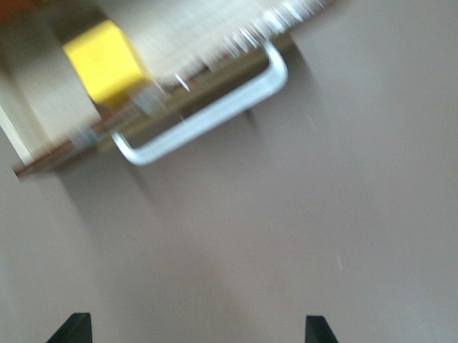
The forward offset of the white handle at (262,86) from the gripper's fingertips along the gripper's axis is 15.5 cm.
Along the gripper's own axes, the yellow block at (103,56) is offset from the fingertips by 9.0 cm to the left, 15.6 cm up and 15.8 cm forward.
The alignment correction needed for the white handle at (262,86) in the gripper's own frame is 4.3 cm to the right and 13.0 cm up.
